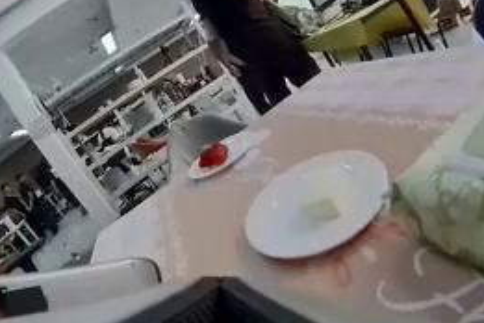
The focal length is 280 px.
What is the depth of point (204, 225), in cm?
35.9
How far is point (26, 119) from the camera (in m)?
2.535
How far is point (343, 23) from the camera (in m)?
1.406
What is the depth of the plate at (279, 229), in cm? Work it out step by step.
True size ≈ 14.8 cm
Edge pixels: (248, 240), (386, 171)
Size in pixels = √((386 - 248)² + (240 - 171)²) = 154 px
Depth = focal length · true size / size in pixels = 280 · 14.8 / 154 = 26.9 cm
